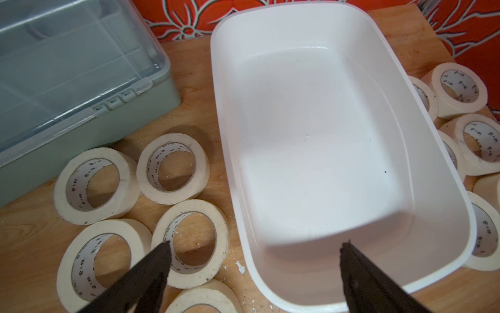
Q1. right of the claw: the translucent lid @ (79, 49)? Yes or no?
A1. no

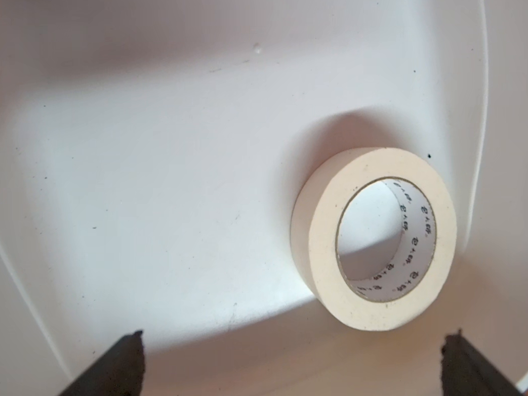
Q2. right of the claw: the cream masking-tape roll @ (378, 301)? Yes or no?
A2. yes

